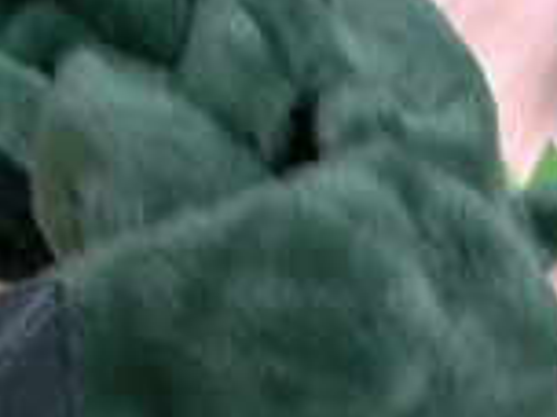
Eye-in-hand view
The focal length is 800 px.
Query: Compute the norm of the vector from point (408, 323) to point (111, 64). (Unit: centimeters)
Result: Close to 7.5 centimeters.
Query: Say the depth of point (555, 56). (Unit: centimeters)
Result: Its depth is about 27.9 centimeters.
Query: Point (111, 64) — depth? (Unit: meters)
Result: Around 0.154 meters.
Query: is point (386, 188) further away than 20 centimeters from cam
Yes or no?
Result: no
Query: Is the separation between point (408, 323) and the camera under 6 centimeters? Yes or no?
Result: no
